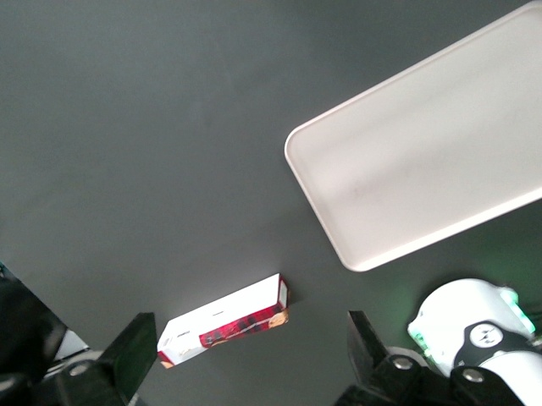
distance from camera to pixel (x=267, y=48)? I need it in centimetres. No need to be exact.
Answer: 43cm
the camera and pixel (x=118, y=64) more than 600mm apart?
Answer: no
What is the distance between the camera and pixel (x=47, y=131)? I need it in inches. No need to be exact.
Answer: 19in
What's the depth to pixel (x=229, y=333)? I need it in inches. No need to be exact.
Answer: 20in
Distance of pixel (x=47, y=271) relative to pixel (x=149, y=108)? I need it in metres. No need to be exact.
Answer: 0.36m
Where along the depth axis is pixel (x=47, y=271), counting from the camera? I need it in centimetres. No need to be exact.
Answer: 59cm
